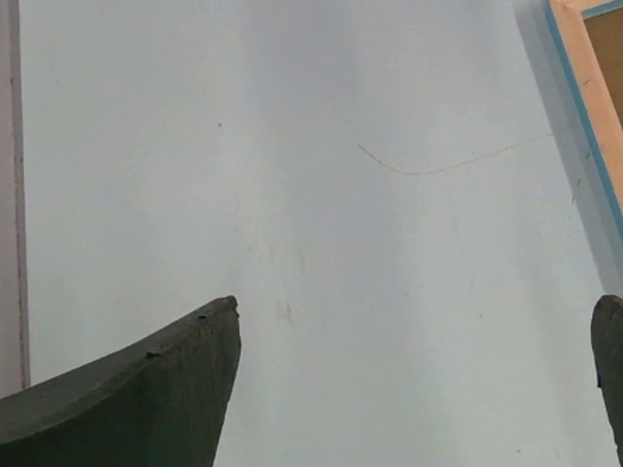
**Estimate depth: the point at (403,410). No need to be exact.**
Somewhere near 0.32 m.

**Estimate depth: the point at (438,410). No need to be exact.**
Somewhere near 0.31 m.

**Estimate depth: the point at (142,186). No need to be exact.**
Somewhere near 0.41 m.

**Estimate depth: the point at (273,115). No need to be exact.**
Somewhere near 0.38 m.

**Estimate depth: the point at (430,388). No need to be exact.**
Somewhere near 0.32 m.

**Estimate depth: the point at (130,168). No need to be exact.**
Somewhere near 0.41 m.

